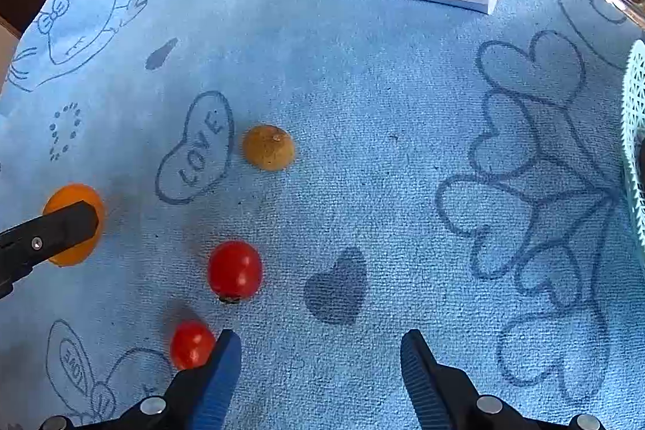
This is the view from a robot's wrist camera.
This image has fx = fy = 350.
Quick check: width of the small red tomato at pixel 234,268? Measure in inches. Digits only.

1.1

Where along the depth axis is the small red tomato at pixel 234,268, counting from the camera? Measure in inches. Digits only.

6.4

